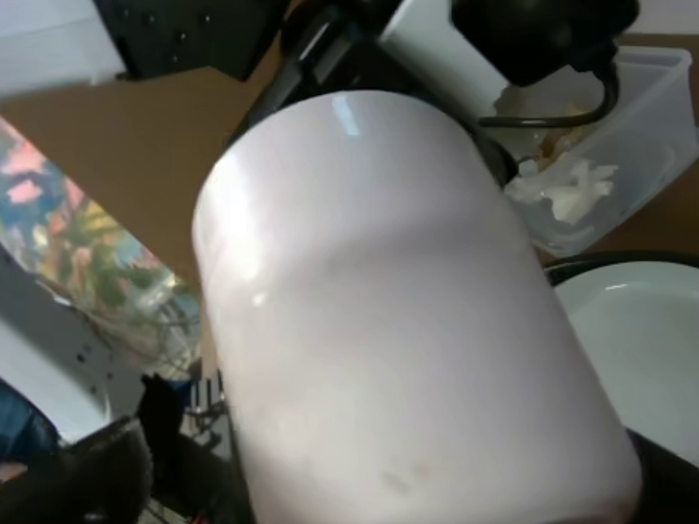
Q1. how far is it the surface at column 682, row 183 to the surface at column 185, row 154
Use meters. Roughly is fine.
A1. The distance is about 0.72 meters.

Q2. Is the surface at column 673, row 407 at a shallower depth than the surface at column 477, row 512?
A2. no

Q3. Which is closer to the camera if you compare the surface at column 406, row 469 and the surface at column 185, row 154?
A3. The surface at column 406, row 469, I think.

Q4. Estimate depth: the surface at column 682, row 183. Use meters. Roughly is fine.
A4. It's roughly 0.47 meters from the lens.

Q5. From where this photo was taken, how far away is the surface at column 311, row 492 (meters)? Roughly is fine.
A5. Approximately 0.07 meters.

